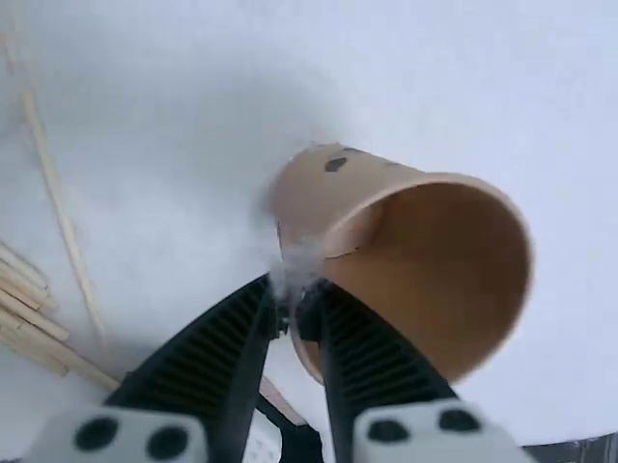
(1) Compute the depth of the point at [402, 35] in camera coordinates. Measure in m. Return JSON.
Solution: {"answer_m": 0.191}
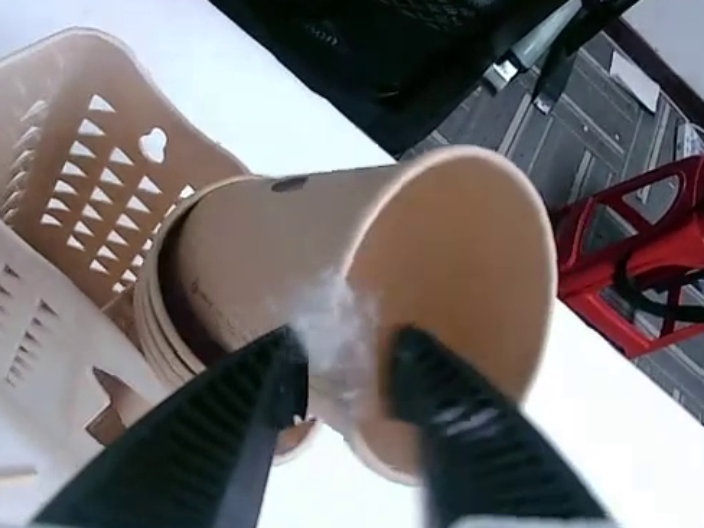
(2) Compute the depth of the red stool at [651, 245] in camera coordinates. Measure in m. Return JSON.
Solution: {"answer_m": 1.340}
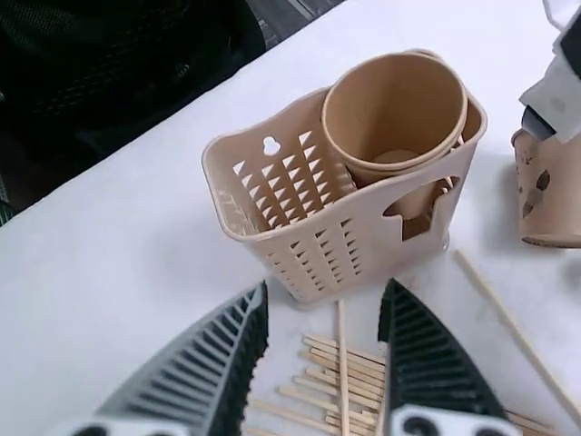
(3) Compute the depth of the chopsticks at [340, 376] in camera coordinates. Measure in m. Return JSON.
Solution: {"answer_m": 0.324}
